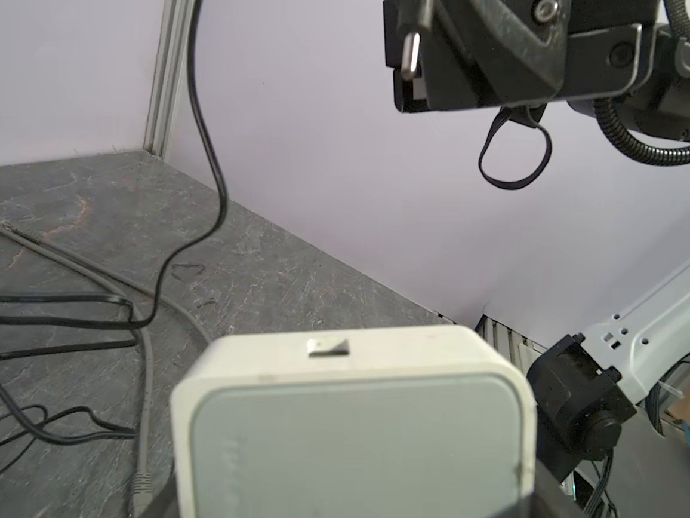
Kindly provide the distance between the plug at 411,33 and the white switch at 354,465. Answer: About 92 mm.
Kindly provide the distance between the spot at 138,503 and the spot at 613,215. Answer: About 713 mm.
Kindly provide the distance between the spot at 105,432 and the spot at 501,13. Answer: About 356 mm.
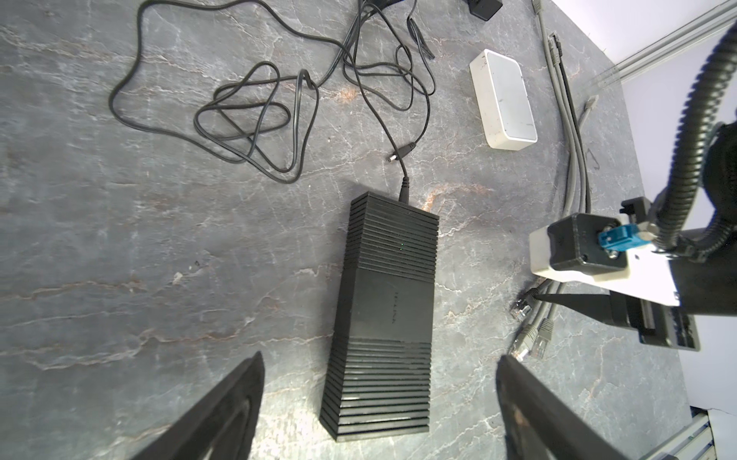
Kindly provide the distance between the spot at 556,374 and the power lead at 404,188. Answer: About 267 mm.
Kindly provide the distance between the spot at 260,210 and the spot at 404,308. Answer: About 114 mm.
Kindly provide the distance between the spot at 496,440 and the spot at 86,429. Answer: About 279 mm.
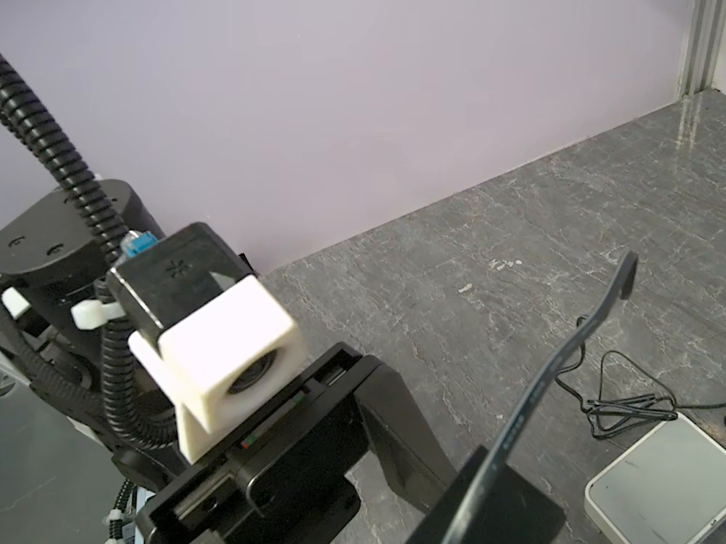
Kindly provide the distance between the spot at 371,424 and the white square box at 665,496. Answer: About 259 mm.
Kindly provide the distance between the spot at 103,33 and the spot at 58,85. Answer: About 70 mm.
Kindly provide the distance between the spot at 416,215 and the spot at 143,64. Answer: About 342 mm.
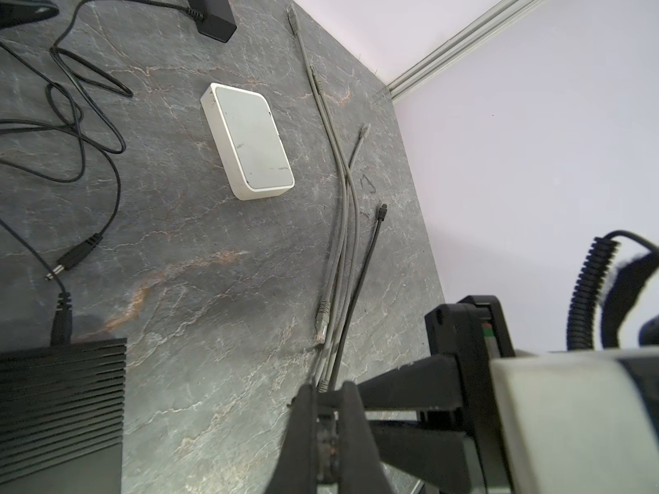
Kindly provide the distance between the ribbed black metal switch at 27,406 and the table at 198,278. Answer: About 114 mm.
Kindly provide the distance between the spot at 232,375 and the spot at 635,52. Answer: About 813 mm.
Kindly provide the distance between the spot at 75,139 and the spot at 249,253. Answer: About 148 mm.
